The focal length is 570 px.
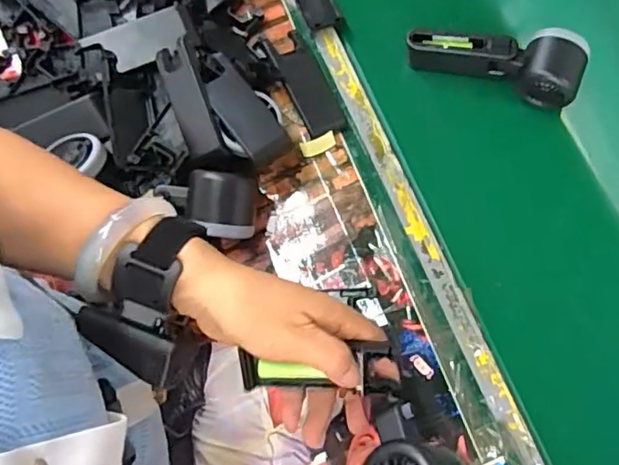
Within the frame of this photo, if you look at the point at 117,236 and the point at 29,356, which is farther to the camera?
the point at 117,236

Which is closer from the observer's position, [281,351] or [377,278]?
[281,351]

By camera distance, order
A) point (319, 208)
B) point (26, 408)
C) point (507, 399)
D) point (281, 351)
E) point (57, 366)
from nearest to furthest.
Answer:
1. point (26, 408)
2. point (57, 366)
3. point (281, 351)
4. point (507, 399)
5. point (319, 208)

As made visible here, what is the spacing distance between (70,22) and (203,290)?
366mm

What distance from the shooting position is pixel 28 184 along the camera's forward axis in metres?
0.348

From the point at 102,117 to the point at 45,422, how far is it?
0.335 metres

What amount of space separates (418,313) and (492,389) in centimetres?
9.3

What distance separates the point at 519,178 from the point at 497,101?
0.335 feet

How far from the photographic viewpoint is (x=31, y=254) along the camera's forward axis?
35.6 centimetres

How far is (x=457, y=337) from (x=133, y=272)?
0.942 ft

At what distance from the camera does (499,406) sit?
18.76 inches

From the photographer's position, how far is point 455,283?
1.679 ft

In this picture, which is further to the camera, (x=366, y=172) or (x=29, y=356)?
(x=366, y=172)

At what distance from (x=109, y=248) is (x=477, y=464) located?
1.105 feet

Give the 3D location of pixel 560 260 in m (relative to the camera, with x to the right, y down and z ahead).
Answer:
(0.332, 0.038, 0.713)

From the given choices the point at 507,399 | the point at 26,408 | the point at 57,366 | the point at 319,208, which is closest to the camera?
the point at 26,408

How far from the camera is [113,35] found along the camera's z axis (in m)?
0.526

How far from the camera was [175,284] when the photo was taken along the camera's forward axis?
342 mm

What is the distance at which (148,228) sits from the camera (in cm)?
35.0

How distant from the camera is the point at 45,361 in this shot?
0.912ft

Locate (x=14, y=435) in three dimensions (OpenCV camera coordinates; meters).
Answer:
(-0.119, 0.084, 0.249)

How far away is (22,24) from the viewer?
0.591 meters

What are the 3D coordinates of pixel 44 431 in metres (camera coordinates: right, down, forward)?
(-0.113, 0.087, 0.262)
